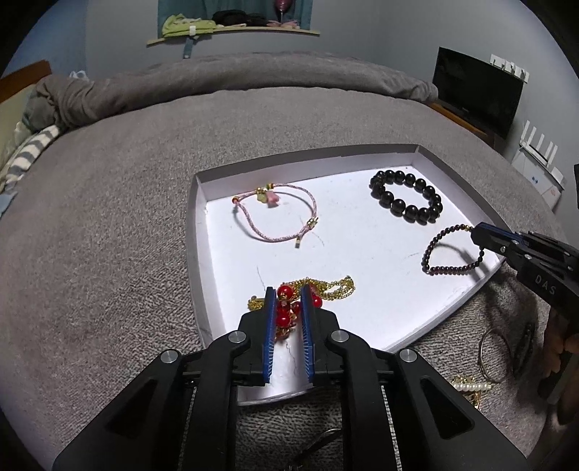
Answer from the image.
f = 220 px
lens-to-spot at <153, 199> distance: 8.1 inches
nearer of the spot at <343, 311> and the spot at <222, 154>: The spot at <343, 311>
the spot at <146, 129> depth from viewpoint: 14.1 inches
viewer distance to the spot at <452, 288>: 5.8 inches
